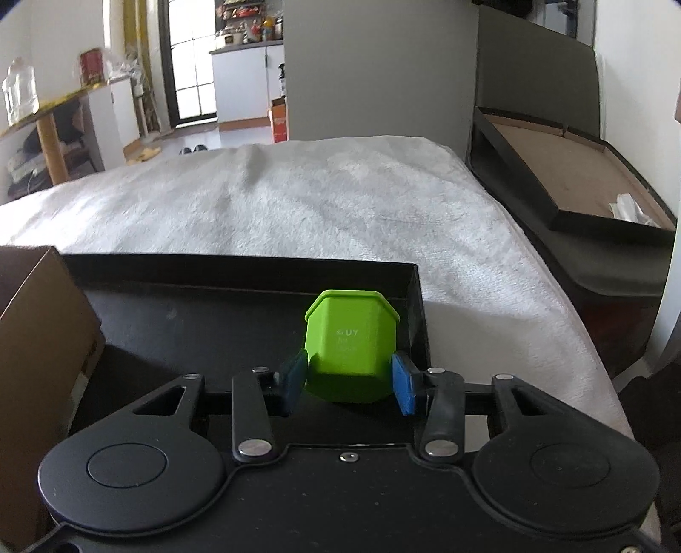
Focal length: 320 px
Question: Is the spot at pixel 348,296 out past 33 centimetres from the camera? Answer yes or no.
Answer: No.

Question: Tell me the distance between the camera and the spot at pixel 194,61. Reply in plain English.
Answer: Around 210.9 centimetres.

Question: How far into the scene is the spot at pixel 598,400, counting from the camera? Reply in plain English.
Answer: That's 14.2 centimetres.

Question: State how much farther from the camera the spot at pixel 259,112 is than the spot at pixel 364,263. Reply in plain English.
Answer: Around 195.7 centimetres, I think.

Question: Which is the far one, the spot at pixel 178,74 or the spot at pixel 304,339? Reply in plain English.
Answer: I'd go with the spot at pixel 178,74.

Question: How far does the spot at pixel 364,263 sit from the spot at pixel 348,296? Reply in plain English.
Answer: Close to 6.9 centimetres.

